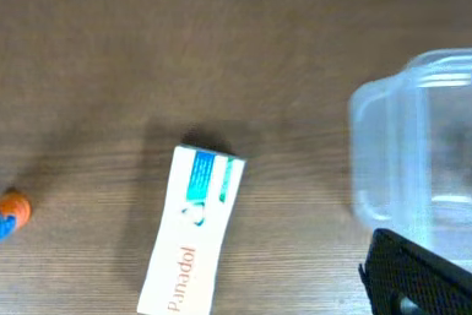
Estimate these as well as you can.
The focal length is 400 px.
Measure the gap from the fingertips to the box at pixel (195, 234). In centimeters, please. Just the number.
18.8

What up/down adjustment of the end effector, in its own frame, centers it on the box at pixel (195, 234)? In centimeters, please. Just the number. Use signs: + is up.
-12.5

